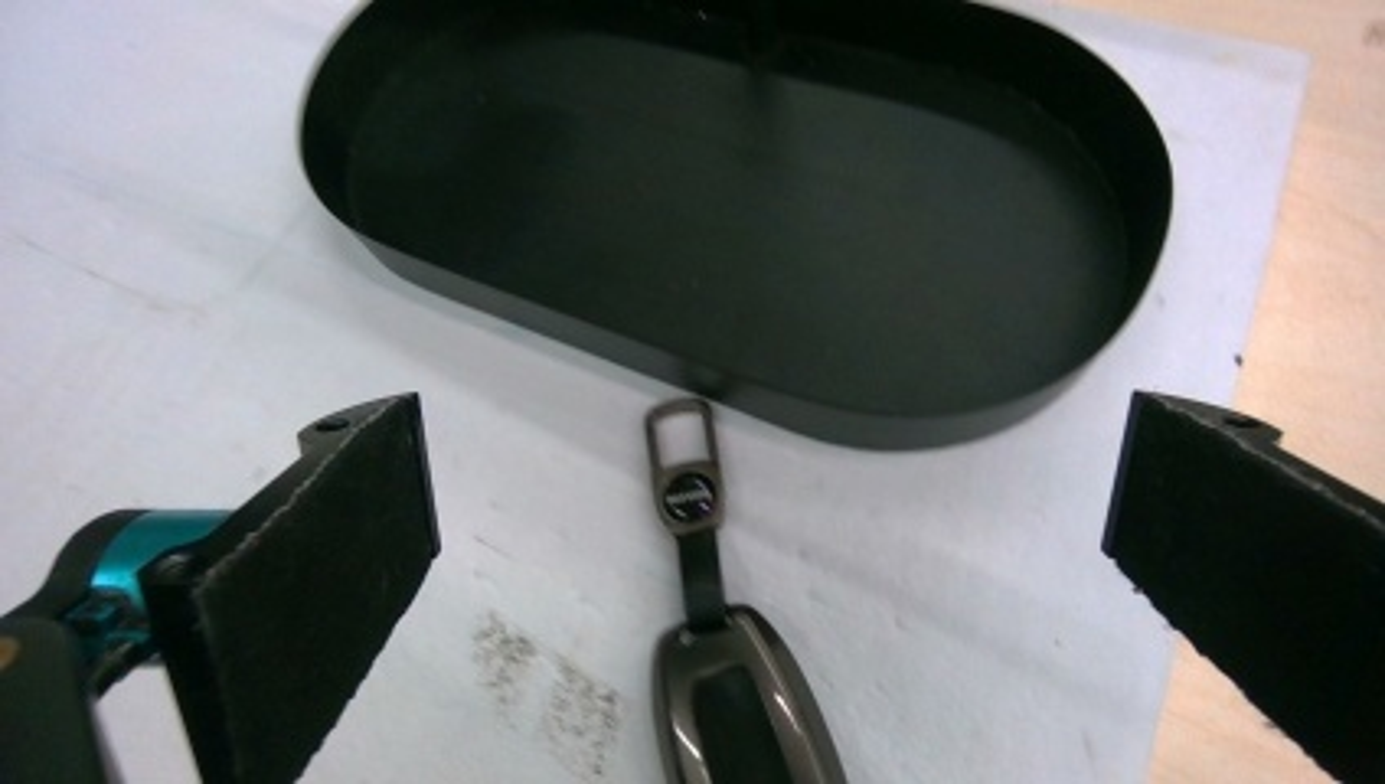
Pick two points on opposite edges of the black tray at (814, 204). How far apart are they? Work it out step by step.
Actual size ≈ 27.5 cm
Opposite edges: (347, 223), (1164, 223)
Size in the image = 1164 - 347 = 817 px
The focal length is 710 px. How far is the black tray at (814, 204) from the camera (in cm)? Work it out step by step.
Depth = focal length * actual size / size in the image = 710 * 27.5 / 817 = 23.9 cm
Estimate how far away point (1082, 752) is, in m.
0.172
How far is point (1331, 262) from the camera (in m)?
0.226
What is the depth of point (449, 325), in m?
0.250
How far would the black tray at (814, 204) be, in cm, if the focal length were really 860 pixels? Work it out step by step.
Depth = focal length * actual size / size in the image = 860 * 27.5 / 817 = 28.9 cm
